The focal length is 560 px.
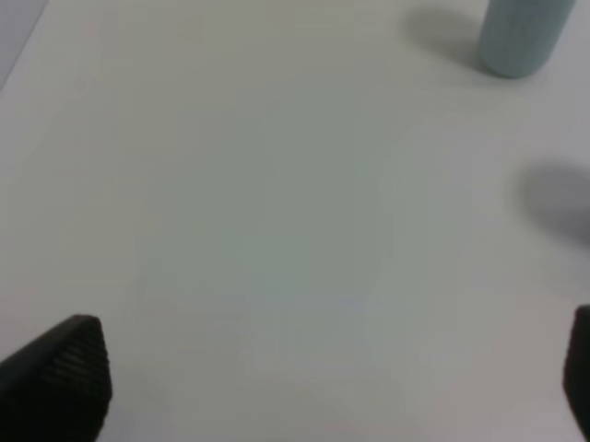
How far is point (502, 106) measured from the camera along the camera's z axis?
1.407 feet

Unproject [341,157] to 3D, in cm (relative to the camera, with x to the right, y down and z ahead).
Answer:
(3.4, -4.4, 40.2)

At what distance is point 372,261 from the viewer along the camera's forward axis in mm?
354

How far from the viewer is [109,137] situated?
0.417 m

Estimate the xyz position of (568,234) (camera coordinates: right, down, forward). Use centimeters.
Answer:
(17.5, 1.1, 36.2)

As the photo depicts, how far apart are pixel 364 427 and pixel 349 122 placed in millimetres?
221

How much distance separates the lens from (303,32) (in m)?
0.483

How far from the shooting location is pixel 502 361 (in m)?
0.315

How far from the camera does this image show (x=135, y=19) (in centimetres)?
49.8

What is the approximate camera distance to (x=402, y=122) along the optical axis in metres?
0.420

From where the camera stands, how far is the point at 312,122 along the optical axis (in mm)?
422

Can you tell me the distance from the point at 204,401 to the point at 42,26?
1.211 ft

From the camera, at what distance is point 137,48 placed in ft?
1.557

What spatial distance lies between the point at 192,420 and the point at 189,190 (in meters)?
0.156

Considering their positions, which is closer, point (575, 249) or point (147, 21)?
point (575, 249)

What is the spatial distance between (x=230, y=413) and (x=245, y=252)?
10.1cm

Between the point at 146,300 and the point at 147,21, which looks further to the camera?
the point at 147,21

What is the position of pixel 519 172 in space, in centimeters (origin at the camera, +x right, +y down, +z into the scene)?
(15.6, -3.1, 39.1)

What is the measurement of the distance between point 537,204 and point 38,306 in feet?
1.060

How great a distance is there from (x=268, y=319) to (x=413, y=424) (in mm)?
98
